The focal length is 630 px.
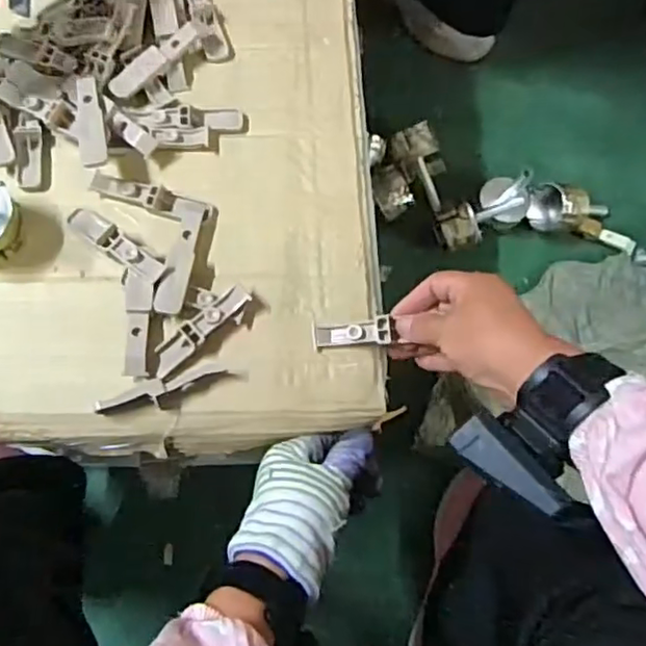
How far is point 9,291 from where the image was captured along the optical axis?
45.8 centimetres

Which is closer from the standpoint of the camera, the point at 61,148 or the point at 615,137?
the point at 61,148

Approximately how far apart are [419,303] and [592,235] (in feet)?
1.523

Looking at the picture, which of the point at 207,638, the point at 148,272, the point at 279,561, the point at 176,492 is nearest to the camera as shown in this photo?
the point at 207,638

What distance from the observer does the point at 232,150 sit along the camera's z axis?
52.1 cm

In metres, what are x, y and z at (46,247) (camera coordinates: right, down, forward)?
(-0.223, -0.061, 0.475)

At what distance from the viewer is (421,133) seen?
2.649 ft

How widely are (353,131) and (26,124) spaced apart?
272 mm

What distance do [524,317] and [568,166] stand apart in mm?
579

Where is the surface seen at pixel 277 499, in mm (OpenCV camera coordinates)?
(-36, 123, 438)

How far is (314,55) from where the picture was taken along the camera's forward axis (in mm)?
559

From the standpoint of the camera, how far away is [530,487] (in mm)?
372

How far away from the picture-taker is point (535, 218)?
2.818 feet

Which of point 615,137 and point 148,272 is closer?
point 148,272

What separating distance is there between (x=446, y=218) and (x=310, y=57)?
30.3 centimetres

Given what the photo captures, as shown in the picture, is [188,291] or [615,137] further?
[615,137]

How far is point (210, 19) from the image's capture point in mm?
546

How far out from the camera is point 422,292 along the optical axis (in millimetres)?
477

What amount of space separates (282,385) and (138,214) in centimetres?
17.7

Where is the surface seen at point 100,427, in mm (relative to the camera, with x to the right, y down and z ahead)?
(-166, 76, 442)

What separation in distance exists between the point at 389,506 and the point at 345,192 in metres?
0.385

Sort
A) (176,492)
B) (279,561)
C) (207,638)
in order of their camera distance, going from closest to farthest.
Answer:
(207,638), (279,561), (176,492)

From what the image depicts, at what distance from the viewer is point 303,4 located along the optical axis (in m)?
0.574
